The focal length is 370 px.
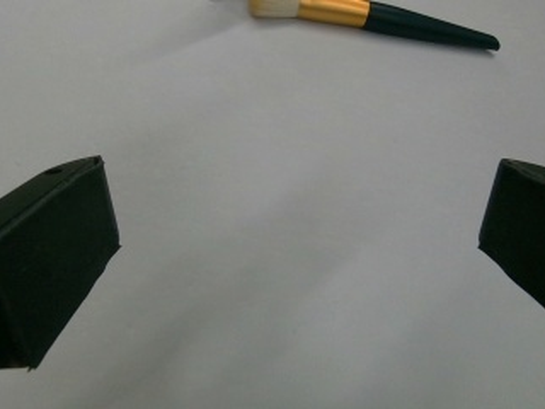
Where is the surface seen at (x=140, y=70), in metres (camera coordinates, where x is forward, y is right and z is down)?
(0.209, -0.074, -0.075)

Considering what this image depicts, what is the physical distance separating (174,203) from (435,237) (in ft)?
0.428

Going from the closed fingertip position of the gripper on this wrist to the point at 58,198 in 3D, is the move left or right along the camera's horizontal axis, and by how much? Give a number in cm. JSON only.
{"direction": "left", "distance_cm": 4.6}

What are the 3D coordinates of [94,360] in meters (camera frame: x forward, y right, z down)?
(0.142, -0.068, 0.060)

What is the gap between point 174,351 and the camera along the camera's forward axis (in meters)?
0.147

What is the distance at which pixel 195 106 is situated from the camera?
0.203 meters

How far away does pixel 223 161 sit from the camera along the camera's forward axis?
19.0 cm

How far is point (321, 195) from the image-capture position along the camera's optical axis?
0.618ft

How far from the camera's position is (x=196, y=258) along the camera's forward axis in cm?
16.5

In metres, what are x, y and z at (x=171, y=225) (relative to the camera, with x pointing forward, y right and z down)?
(0.170, -0.046, 0.010)

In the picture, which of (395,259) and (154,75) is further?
(154,75)

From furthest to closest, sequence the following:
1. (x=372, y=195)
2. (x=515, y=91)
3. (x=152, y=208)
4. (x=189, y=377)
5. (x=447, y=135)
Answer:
(x=515, y=91) → (x=447, y=135) → (x=372, y=195) → (x=152, y=208) → (x=189, y=377)

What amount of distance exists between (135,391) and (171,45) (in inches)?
7.28

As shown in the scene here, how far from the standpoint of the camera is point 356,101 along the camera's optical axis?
0.726 ft

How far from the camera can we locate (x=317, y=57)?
23.4cm

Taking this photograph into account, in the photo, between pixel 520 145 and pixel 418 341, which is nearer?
pixel 418 341

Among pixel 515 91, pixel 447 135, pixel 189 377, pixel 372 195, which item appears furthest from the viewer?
pixel 515 91

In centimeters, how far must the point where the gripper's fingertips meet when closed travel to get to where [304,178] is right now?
8.5

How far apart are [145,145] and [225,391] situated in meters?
0.120

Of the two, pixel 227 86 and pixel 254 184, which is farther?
pixel 227 86

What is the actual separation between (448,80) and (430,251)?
12.6 centimetres

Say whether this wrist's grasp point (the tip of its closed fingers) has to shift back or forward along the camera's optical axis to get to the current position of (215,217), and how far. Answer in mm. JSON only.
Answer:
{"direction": "forward", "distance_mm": 67}

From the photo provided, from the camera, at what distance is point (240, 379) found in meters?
0.145

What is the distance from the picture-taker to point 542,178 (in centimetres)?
7.3

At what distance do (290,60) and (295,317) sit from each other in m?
0.155

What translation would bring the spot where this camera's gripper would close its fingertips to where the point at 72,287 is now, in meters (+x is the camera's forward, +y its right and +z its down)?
(-0.035, -0.046, 0.021)

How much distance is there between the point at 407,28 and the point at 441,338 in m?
0.197
